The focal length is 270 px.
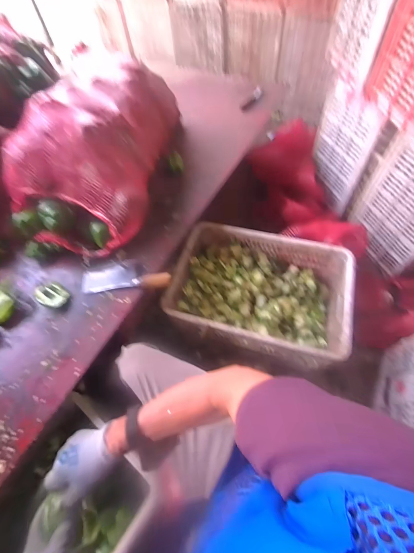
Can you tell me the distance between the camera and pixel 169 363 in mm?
628

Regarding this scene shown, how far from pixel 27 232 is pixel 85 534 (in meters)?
0.761

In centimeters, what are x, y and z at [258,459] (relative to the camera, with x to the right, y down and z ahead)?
(5.5, 19.7, 28.8)

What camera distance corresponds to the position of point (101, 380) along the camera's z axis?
3.386 feet

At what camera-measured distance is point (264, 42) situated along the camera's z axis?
1.588 meters

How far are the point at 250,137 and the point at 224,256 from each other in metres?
0.543

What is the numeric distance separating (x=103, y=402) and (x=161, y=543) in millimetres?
555

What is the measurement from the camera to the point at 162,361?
2.054 feet

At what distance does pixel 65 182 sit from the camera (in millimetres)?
753

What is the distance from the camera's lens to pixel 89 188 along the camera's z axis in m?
0.740

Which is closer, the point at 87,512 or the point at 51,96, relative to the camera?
the point at 87,512

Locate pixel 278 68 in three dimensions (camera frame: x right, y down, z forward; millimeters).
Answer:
(436, -1272, 1632)

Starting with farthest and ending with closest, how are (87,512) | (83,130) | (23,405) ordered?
(83,130) > (23,405) > (87,512)

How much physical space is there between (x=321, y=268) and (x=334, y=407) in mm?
791

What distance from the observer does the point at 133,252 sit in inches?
32.95

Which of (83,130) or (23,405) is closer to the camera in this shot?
(23,405)

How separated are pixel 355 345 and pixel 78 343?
103.1 cm

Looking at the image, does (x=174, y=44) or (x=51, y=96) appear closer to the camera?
(x=51, y=96)

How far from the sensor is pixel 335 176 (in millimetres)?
1180

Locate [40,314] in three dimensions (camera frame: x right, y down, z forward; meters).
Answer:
(-0.477, 0.108, 0.764)

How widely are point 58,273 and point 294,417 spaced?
0.793 metres

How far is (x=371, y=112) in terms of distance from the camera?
0.887m

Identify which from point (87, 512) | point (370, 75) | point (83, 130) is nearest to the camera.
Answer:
point (87, 512)
